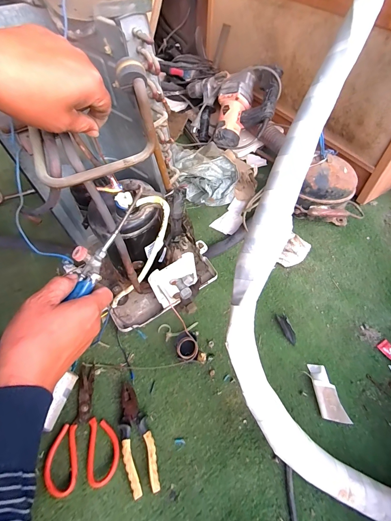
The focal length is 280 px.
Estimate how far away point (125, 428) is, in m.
0.481
